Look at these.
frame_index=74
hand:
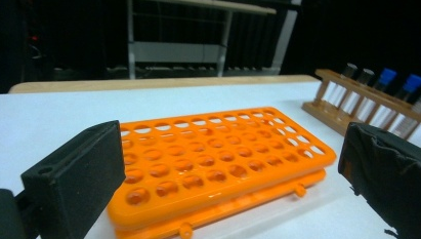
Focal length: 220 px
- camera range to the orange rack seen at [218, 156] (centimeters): 22.9
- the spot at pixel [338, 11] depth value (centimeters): 119.1
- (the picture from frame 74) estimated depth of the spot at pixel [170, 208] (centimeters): 16.8
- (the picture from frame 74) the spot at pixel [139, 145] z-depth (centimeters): 22.1
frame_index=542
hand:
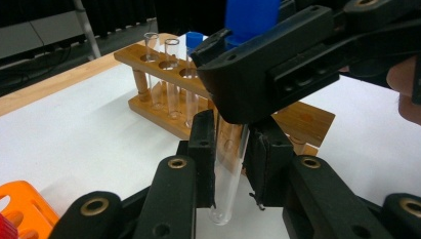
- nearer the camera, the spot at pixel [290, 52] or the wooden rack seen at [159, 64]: spot at pixel [290, 52]
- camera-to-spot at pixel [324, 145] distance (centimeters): 26.6
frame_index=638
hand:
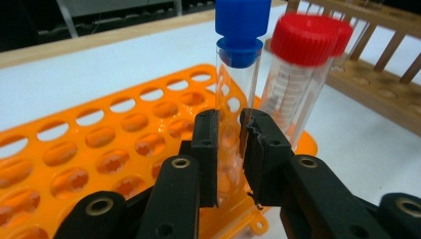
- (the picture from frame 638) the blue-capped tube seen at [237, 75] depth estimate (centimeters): 6.5
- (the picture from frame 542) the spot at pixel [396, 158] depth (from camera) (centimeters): 25.1
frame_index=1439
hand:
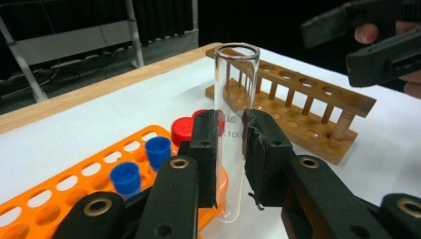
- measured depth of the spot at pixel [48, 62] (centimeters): 178.4
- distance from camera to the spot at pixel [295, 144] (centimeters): 31.4
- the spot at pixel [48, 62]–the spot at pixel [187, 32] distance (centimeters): 145.2
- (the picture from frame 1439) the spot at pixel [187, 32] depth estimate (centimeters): 261.9
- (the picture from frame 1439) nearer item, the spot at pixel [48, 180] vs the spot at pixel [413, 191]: spot at pixel [48, 180]
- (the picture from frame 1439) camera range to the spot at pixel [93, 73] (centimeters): 180.9
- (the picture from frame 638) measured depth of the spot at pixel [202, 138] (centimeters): 8.0
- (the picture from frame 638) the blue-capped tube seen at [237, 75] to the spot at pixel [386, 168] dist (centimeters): 19.2
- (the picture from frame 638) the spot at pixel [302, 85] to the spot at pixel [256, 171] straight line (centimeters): 3.6
